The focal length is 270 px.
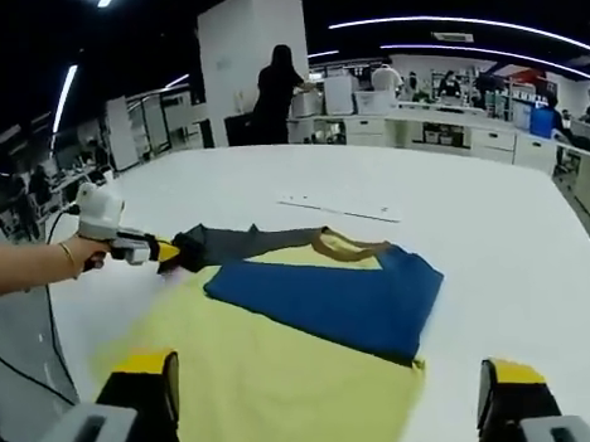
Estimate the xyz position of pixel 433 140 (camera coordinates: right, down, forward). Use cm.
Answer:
(243.6, -149.5, 417.4)

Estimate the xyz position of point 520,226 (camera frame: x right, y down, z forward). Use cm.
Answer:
(45.0, 0.3, 39.6)

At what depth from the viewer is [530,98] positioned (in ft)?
11.137

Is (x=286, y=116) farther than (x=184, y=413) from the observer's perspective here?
Yes

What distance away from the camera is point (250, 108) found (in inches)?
108.72

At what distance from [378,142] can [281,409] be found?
2.386 metres

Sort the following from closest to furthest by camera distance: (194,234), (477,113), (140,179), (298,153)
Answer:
(194,234)
(298,153)
(140,179)
(477,113)

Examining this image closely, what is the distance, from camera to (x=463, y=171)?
700 millimetres

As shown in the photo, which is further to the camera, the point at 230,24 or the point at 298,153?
the point at 230,24

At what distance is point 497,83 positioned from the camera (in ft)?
12.632

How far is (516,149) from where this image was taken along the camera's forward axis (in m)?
1.546

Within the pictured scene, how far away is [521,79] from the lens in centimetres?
387.4

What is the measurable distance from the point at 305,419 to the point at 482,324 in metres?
0.224

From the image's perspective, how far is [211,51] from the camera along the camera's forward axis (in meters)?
2.694

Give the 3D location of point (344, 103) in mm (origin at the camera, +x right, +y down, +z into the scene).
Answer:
(448, -1123, 2330)

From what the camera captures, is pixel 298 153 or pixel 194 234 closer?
pixel 194 234

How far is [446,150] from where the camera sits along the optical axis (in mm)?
3801

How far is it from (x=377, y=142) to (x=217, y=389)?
7.830ft

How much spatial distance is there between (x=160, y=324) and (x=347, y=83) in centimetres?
248.4

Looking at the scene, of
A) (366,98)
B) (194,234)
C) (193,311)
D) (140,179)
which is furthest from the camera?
(366,98)

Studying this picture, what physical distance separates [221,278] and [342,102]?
236.0 cm

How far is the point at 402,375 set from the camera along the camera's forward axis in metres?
0.211

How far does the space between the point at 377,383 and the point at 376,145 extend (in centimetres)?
235.1
